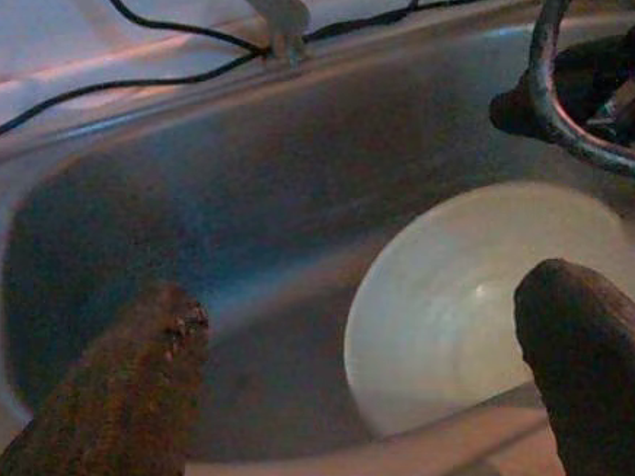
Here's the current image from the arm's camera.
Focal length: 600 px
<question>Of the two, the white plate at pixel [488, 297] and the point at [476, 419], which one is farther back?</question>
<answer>The white plate at pixel [488, 297].</answer>
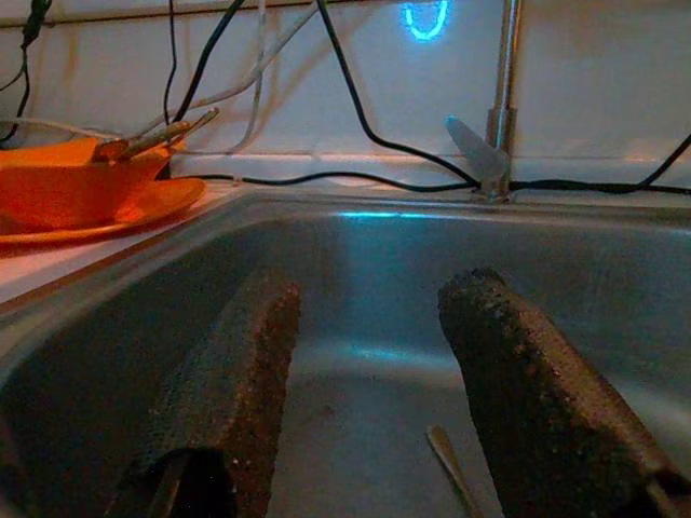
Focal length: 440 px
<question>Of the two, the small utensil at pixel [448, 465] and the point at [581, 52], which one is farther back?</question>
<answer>The point at [581, 52].</answer>
